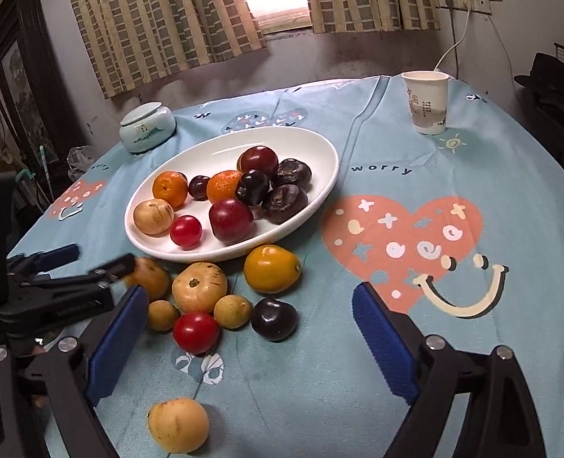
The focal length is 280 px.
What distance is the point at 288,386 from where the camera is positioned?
0.516ft

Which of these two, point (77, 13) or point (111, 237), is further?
point (77, 13)

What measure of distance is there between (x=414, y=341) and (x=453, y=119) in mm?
404

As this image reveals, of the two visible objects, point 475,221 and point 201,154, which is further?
point 201,154

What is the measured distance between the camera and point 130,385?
16.7 cm

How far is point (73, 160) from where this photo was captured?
0.971 meters

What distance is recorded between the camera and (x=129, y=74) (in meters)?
0.972

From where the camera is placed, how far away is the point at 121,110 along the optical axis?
3.984 ft

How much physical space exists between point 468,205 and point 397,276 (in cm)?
11.3

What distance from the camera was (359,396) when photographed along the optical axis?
0.464ft

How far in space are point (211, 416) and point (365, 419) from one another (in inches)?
3.80

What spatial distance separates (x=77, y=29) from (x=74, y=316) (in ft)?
5.375

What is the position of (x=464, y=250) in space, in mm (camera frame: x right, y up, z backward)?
(154, -21, -195)

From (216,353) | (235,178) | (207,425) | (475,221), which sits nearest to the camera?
(207,425)

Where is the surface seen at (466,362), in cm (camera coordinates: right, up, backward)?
(5.7, -4.1, -6.3)

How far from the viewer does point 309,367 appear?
0.164m

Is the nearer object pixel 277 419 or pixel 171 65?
pixel 277 419

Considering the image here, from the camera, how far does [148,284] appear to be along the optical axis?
206 mm

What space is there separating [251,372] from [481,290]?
0.177 m

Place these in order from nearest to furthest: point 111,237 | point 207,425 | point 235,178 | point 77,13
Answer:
point 207,425, point 235,178, point 111,237, point 77,13

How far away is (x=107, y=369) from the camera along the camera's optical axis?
2.55 inches

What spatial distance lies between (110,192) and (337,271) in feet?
1.321

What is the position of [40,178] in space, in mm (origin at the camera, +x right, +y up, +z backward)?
(-1638, 317, -1324)
